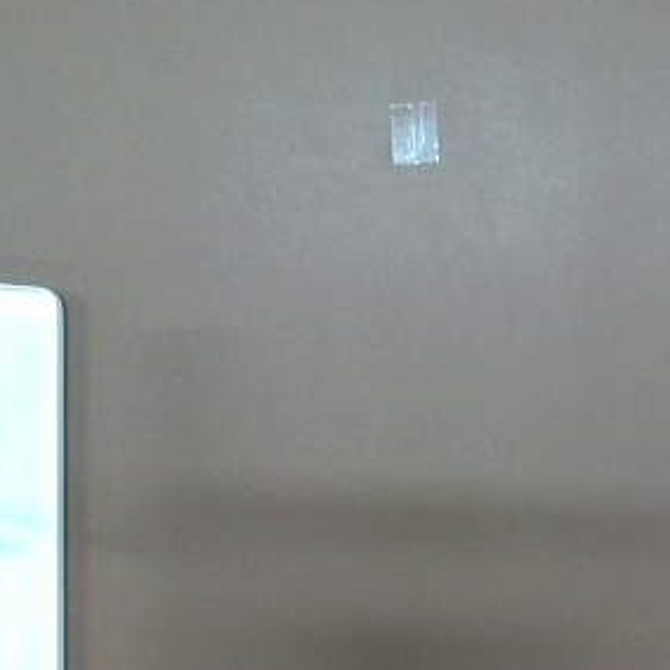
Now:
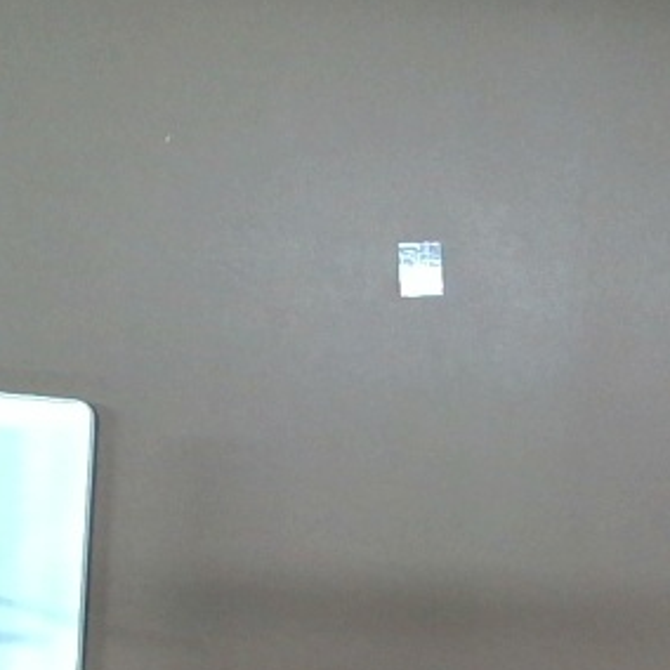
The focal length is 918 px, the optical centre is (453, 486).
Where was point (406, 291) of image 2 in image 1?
[400, 159]
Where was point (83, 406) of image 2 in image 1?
[49, 294]
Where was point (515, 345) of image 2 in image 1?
[521, 219]
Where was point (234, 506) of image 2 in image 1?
[218, 401]
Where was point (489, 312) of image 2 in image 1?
[492, 182]
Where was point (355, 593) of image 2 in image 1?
[350, 493]
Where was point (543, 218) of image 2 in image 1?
[552, 72]
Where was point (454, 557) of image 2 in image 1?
[456, 454]
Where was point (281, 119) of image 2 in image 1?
out of view
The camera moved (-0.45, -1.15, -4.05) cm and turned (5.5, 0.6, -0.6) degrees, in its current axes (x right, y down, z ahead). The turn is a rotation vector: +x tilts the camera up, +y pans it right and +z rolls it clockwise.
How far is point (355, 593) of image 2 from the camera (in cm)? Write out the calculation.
In image 1: (350, 493)
Lens distortion: small
Corrected for the turn = (350, 493) rotated by (-5.5, -0.6, 0.6) degrees = (339, 580)
Disparity in x = 339 - 355 = -16 px
Pixels from centre = 339 - 453 = -114 px
Depth = (focal length * move right - pixels from centre * move ahead) / disparity = (918 * (-0.45) - (-114) * (-4.05)) / (-16) = (-413.1 - 461.7) / (-16) = -874.8 / (-16) = 54.7 cm
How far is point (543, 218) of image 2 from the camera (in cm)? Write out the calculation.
In image 1: (552, 72)
Lens distortion: small
Corrected for the turn = (552, 72) rotated by (-5.5, -0.6, 0.6) degrees = (543, 175)
Disparity in y = 175 - 218 = -43 px
Pixels from centre = 175 - 486 = -311 px
Depth = (focal length * move down - pixels from centre * move ahead) / disparity = (918 * (-1.15) - (-311) * (-4.05)) / (-43) = (-1055.7 - 1259.55) / (-43) = -2315.25 / (-43) = 53.8 cm
